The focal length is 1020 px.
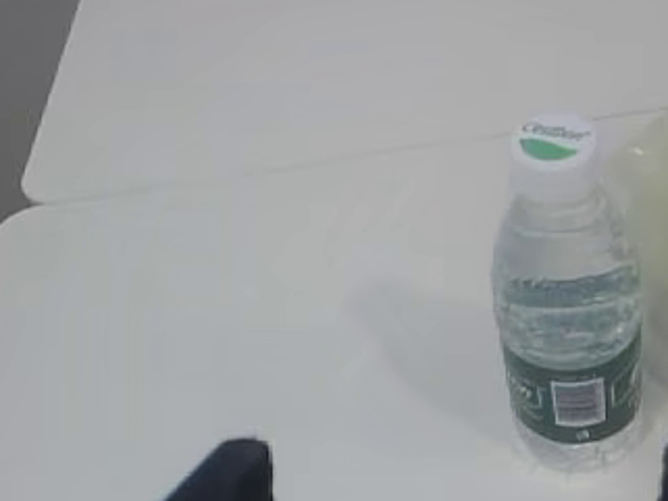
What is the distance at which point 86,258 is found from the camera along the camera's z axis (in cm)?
61.8

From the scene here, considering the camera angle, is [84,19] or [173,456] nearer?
[173,456]

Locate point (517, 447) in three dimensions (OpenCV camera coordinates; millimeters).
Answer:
(84, 91, 463)

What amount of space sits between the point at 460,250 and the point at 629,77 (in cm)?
16.9

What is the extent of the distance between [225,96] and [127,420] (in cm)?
25.4

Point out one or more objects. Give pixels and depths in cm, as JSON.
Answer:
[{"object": "bottle", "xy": [569, 306], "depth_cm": 37.3}]

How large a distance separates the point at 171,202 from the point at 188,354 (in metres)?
0.122

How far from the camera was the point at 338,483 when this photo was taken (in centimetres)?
47.5

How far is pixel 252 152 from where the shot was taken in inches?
25.57

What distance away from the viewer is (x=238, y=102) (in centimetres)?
68.8

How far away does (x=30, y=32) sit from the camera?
1.273m

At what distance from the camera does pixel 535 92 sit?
63.0 centimetres

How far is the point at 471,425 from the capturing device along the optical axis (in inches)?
18.79

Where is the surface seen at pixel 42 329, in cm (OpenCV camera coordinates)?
(-15.9, 4.3, 58.7)

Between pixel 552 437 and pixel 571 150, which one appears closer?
pixel 571 150

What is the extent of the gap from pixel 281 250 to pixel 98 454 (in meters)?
0.147

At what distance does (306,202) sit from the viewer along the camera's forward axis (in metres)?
0.607

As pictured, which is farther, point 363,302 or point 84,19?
point 84,19
